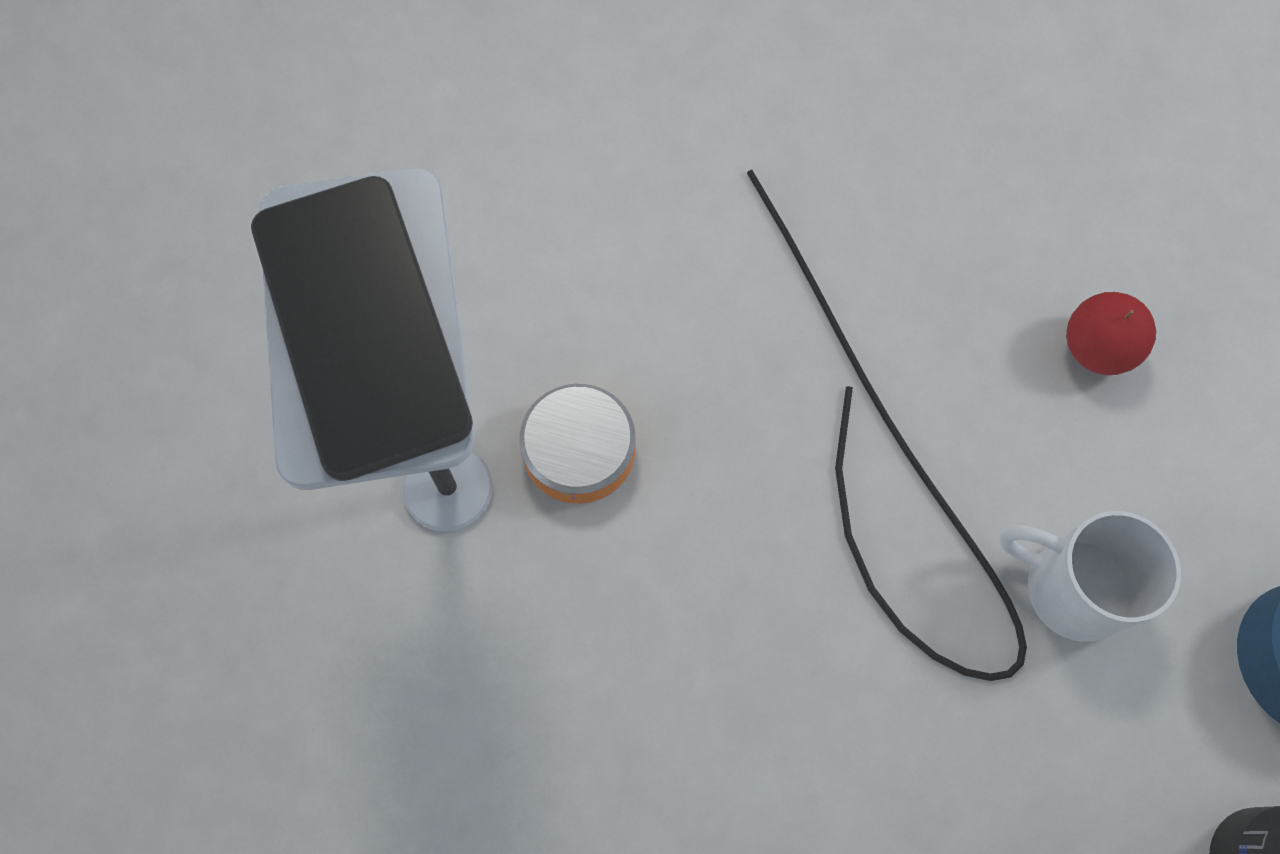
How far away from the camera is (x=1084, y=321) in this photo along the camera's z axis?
865mm

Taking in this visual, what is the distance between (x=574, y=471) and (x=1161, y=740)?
0.45 m

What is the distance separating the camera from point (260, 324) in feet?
2.98

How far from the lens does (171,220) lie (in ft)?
3.08

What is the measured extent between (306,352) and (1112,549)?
0.59m

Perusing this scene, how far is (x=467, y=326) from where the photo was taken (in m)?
0.91

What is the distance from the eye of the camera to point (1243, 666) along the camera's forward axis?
0.82 meters

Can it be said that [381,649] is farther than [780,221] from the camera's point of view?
No

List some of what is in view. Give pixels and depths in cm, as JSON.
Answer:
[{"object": "phone", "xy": [360, 328], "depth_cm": 56.9}]

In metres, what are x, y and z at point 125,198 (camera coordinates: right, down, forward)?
(-0.419, -0.186, 0.944)

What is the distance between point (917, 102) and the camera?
983mm

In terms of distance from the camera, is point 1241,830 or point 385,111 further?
point 385,111

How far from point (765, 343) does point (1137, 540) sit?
0.30 metres

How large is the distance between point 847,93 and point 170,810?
762mm

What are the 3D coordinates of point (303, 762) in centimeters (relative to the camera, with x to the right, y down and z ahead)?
(-23.2, 23.1, 79.8)

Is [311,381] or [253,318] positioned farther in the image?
[253,318]

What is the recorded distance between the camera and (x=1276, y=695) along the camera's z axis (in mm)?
793

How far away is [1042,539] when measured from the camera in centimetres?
78.4
